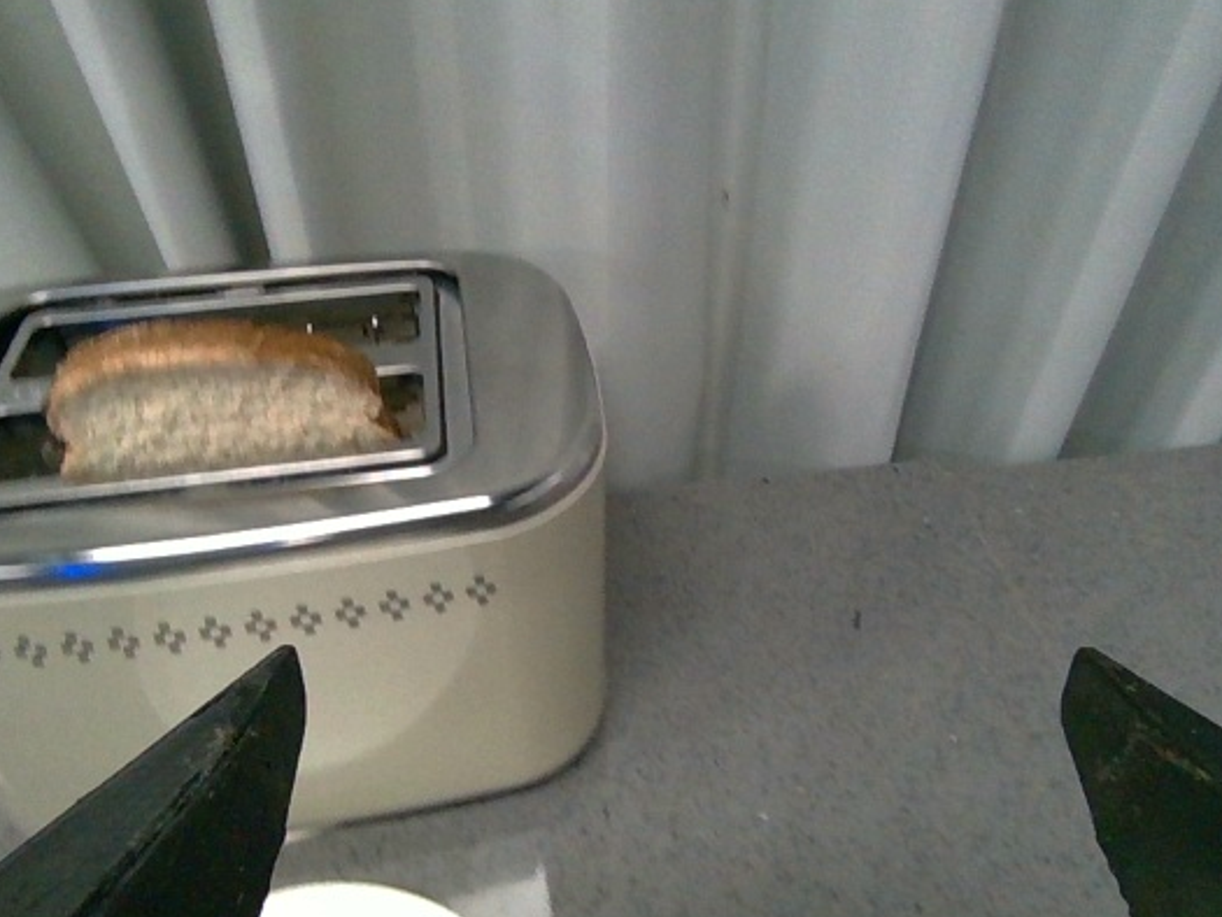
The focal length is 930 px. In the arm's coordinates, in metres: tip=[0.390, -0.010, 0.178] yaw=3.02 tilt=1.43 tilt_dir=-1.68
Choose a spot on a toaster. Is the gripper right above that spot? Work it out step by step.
Toaster: at (52, 617)
Where the gripper would land: below the image
Gap right in the image ≈ -0.168 m
Gap up in the image ≈ 0.116 m
Image right, in the arm's axes = (cos(yaw), sin(yaw)) = (cos(3.02), sin(3.02)) = (-0.993, 0.121)
Image up, in the arm's axes = (-sin(yaw), cos(yaw)) = (-0.121, -0.993)
Move = gap right × image right + gap up × image up = -0.168 × (-0.993, 0.121) + 0.116 × (-0.121, -0.993) = (0.153, -0.136) m
Target = tip + move = (0.390, -0.010) + (0.153, -0.136) = (0.543, -0.146) m
Distance to move = √(0.153² + (-0.136)²) = 0.205 m
Lined up (within 0.02 m)? 0.205 ≥ 0.02, so no
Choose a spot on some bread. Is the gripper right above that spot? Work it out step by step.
Bread: at (210, 394)
Where the gripper would land: below the image
Gap right in the image ≈ -0.117 m
Gap up in the image ≈ 0.151 m
Image right, in the arm's axes = (cos(yaw), sin(yaw)) = (cos(3.02), sin(3.02)) = (-0.993, 0.121)
Image up, in the arm's axes = (-sin(yaw), cos(yaw)) = (-0.121, -0.993)
Move = gap right × image right + gap up × image up = -0.117 × (-0.993, 0.121) + 0.151 × (-0.121, -0.993) = (0.098, -0.164) m
Target = tip + move = (0.390, -0.010) + (0.098, -0.164) = (0.488, -0.174) m
Distance to move = √(0.098² + (-0.164)²) = 0.191 m
Lined up (within 0.02 m)? 0.191 ≥ 0.02, so no
